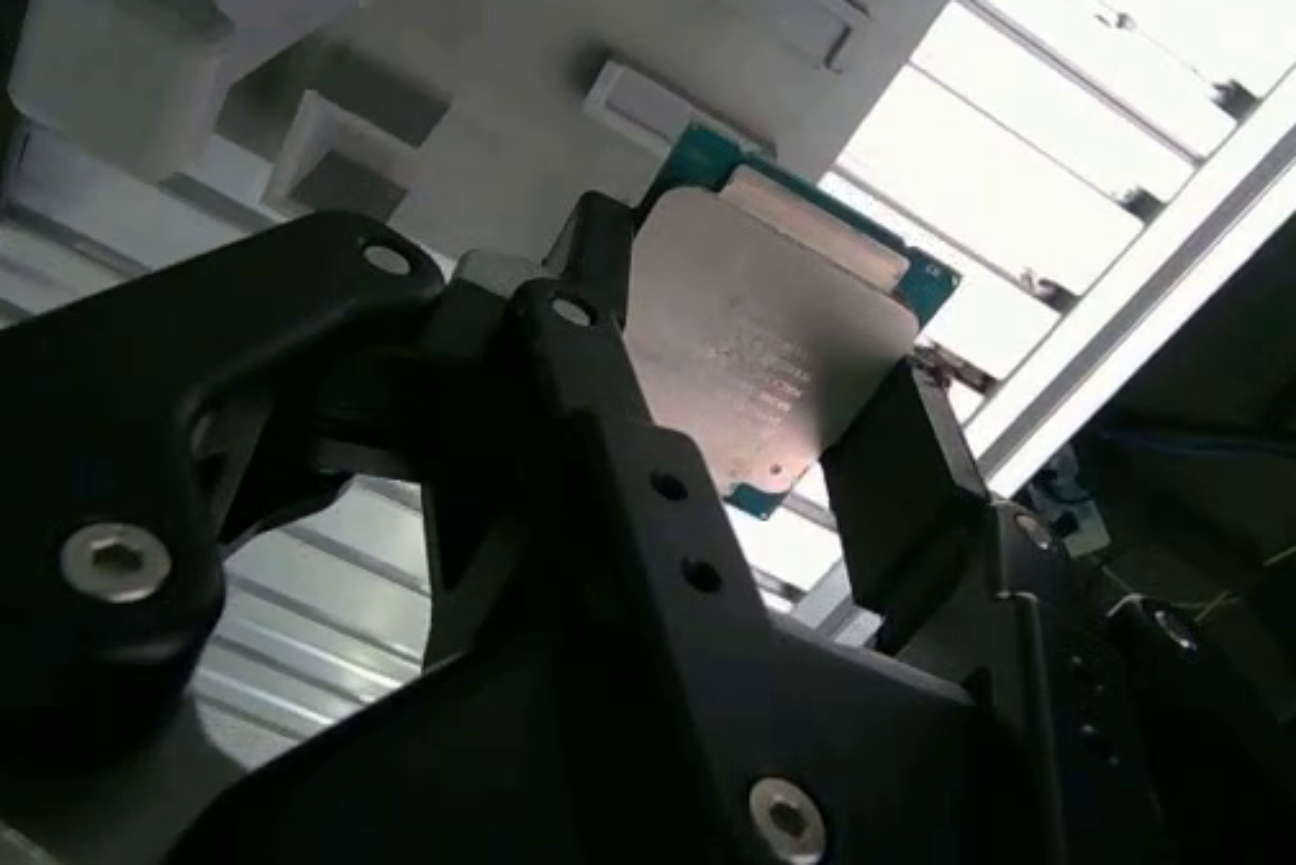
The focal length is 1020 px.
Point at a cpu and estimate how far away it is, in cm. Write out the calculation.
Position in the image: (766, 340)
Edges: (634, 234), (863, 404)
Apparent size = sqrt((863 - 634)^2 + (404 - 234)^2) = 285 px
True size ≈ 4.3 cm
Distance from the camera = focal length * true size / apparent size = 1020 * 4.3 / 285 = 15.4 cm
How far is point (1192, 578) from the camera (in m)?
1.45
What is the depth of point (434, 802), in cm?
6.1
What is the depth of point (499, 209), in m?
0.32
